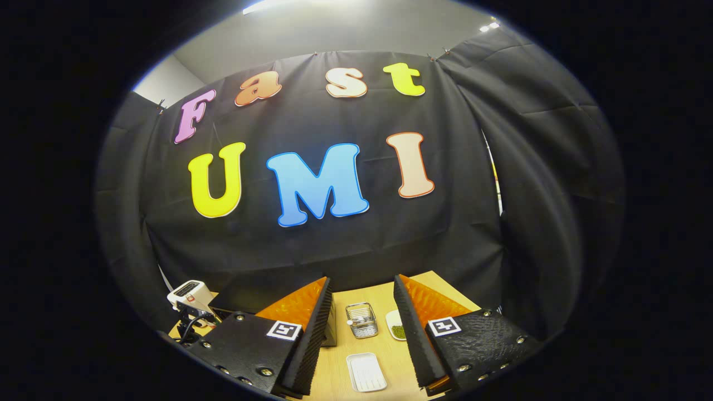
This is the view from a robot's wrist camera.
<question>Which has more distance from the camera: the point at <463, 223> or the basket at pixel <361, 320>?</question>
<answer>the point at <463, 223></answer>
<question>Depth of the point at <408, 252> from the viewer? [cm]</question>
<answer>71.1 centimeters</answer>
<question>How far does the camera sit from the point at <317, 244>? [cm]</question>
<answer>64.9 centimeters</answer>
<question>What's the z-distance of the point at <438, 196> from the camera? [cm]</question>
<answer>73.6 centimeters</answer>
